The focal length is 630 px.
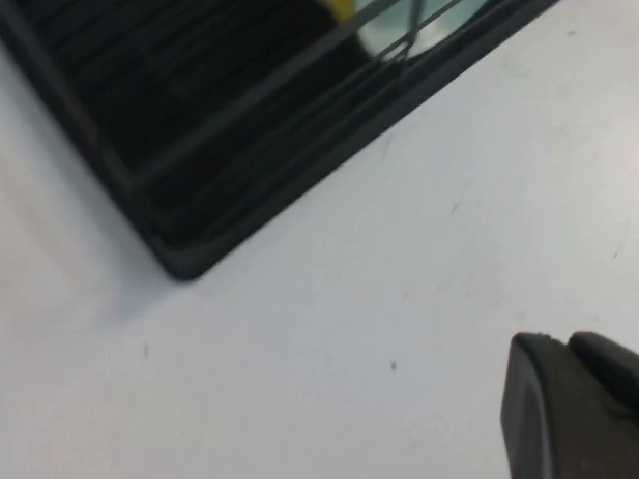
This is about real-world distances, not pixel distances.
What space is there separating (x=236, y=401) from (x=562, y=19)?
1.262ft

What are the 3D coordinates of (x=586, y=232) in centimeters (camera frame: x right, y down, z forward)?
(18.0, -0.5, 42.8)

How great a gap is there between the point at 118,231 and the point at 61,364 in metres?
0.103

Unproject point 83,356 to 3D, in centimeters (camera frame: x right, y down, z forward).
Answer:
(-16.0, 7.9, 42.9)

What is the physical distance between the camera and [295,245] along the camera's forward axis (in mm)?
455

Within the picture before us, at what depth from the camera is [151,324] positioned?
43.4 centimetres

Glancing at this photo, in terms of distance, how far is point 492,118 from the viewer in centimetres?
47.6

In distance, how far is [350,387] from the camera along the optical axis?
407 mm

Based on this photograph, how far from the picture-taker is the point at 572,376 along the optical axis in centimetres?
9.4

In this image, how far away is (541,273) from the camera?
0.420 m

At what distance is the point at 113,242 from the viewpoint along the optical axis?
46.6 cm

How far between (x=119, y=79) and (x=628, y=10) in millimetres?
408

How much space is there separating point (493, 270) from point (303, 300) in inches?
5.14

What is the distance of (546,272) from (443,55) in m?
0.187

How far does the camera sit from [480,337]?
40.8 cm

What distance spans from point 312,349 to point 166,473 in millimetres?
118

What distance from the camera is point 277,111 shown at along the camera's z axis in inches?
18.82

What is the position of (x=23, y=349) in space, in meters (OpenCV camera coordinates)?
(-0.203, 0.076, 0.437)
